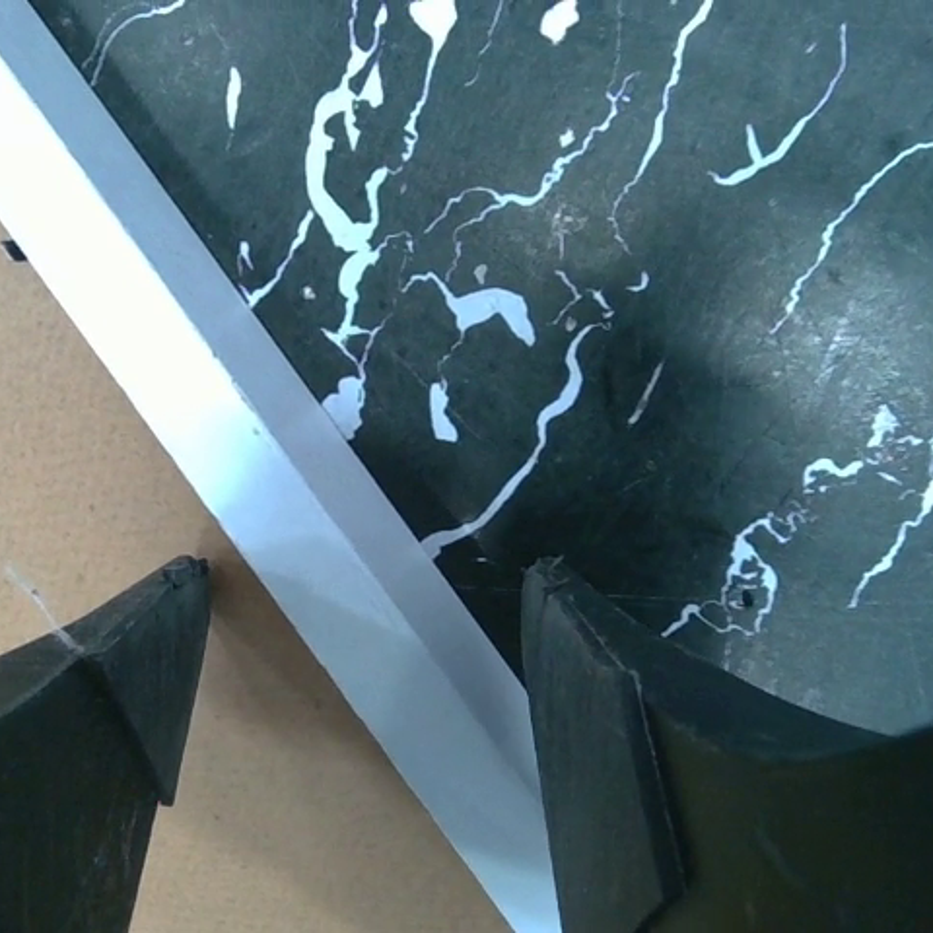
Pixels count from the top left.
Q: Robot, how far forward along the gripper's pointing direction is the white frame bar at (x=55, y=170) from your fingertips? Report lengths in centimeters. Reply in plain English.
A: The gripper's remaining advance to be level with the white frame bar is 4.6 cm.
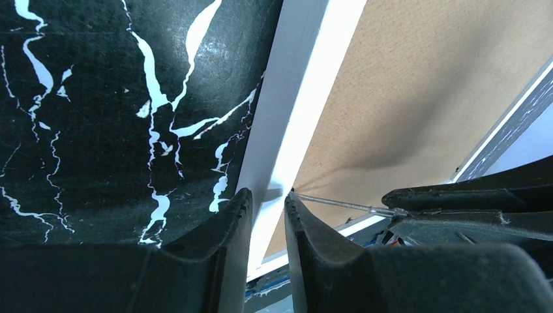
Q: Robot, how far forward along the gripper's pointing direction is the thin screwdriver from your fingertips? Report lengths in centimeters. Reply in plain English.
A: The gripper's remaining advance to be level with the thin screwdriver is 0.5 cm.
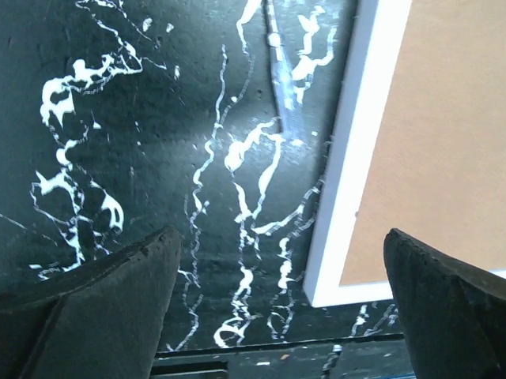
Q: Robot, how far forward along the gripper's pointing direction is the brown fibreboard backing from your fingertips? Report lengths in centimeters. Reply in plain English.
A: The gripper's remaining advance to be level with the brown fibreboard backing is 11.4 cm.
